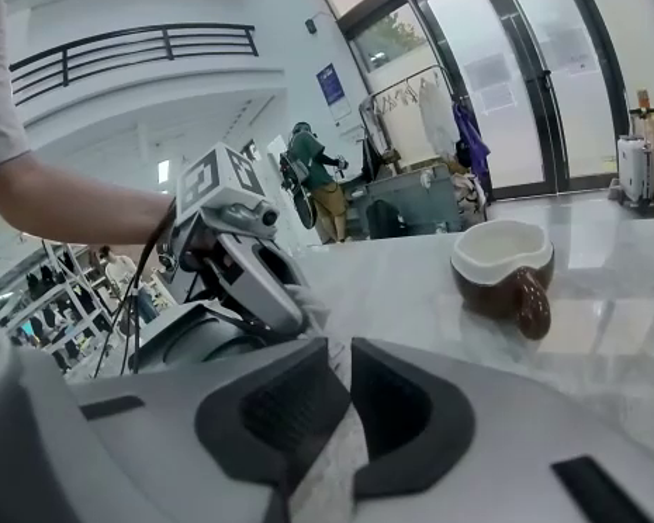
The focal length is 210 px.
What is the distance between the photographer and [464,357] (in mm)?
156

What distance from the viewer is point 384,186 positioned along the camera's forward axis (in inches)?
77.44

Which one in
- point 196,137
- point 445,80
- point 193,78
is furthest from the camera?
point 196,137

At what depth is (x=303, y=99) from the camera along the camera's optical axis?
2.37 metres

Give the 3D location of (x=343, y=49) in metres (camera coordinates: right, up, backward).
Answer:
(0.167, 2.461, -1.770)

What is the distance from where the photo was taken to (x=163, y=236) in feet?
0.66

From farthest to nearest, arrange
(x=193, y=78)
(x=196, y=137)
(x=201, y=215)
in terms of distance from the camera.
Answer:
(x=196, y=137) → (x=193, y=78) → (x=201, y=215)

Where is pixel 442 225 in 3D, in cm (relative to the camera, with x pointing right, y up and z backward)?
(104.5, 30.8, -174.8)

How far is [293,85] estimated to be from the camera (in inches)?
91.64

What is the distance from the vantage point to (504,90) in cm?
120.9

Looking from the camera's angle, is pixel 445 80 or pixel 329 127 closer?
pixel 445 80

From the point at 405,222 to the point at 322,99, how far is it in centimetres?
186.8

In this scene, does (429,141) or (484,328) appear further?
(429,141)

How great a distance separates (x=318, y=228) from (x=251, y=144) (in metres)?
2.44

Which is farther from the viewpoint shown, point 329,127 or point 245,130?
point 245,130

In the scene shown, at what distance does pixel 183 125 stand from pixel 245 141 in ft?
4.36

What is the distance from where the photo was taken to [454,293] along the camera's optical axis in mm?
225

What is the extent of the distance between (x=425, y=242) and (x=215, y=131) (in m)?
4.57

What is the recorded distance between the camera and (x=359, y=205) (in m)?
2.24

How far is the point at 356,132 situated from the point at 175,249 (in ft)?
8.43

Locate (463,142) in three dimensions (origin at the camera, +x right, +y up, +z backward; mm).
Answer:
(1200, 1020, -1473)

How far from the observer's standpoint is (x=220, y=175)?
0.17 meters

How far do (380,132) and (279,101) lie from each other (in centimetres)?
174.9
